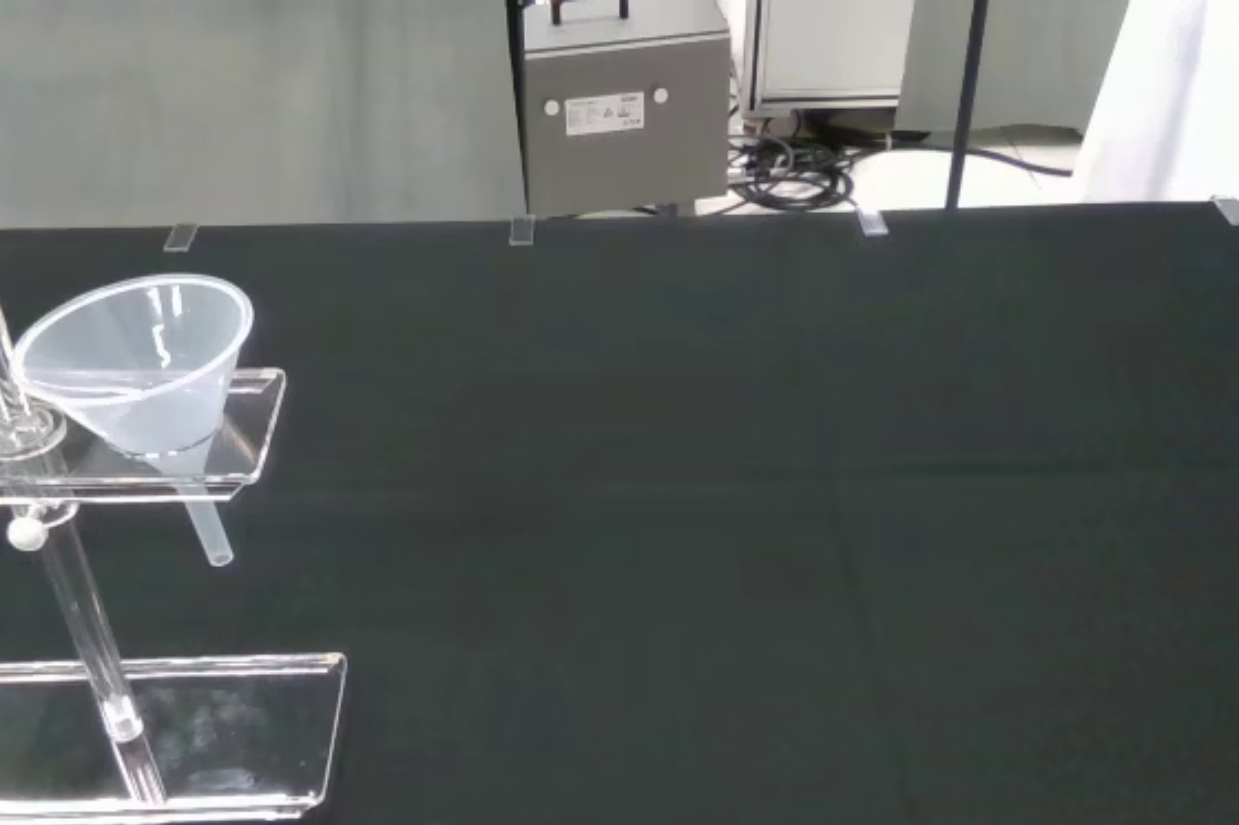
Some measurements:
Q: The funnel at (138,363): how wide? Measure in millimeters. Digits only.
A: 76
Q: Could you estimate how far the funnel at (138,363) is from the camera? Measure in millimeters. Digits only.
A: 527
